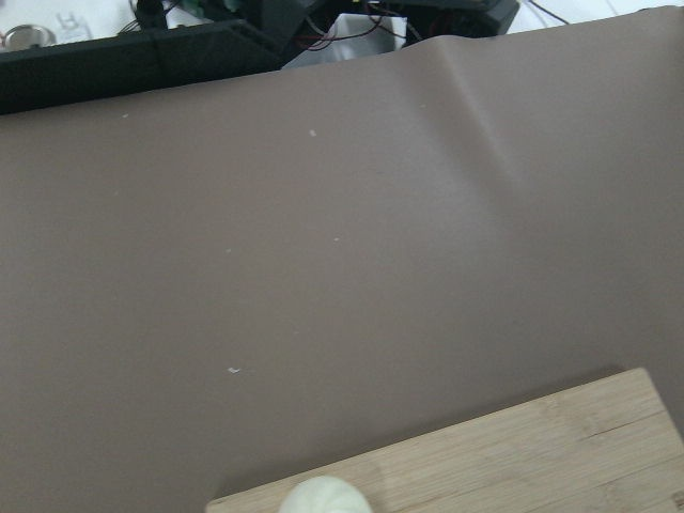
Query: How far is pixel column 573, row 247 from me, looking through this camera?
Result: 16.8 inches
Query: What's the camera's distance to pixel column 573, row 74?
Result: 19.8 inches
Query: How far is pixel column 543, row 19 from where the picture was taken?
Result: 26.9 inches
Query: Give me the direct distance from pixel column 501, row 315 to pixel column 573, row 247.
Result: 3.7 inches
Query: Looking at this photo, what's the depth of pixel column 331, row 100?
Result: 18.0 inches
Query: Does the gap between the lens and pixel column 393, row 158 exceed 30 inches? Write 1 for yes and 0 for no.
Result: 0
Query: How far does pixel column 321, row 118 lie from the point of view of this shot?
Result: 17.7 inches
